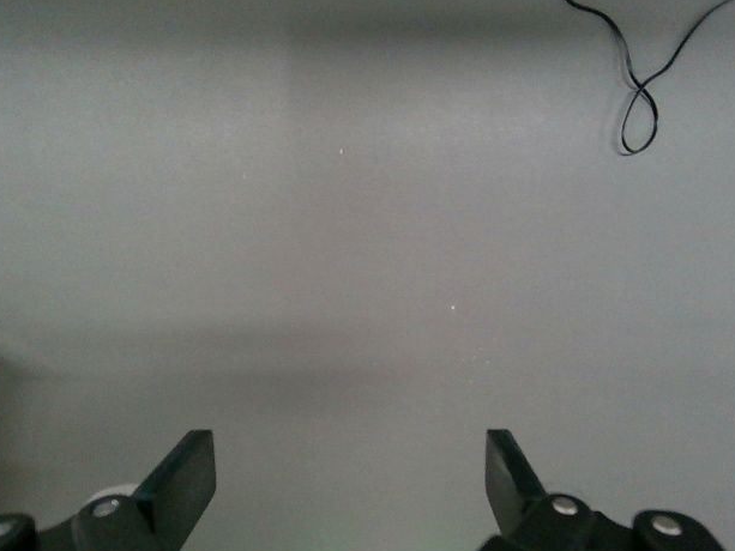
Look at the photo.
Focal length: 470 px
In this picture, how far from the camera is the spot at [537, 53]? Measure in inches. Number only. 20.6
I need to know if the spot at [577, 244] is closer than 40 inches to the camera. Yes
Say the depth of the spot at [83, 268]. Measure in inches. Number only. 23.4
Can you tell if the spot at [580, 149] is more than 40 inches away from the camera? No
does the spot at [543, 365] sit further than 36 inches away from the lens No
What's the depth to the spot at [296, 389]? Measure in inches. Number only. 24.0
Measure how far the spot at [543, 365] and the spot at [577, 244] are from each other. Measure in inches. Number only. 6.2
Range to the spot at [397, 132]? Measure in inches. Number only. 21.5
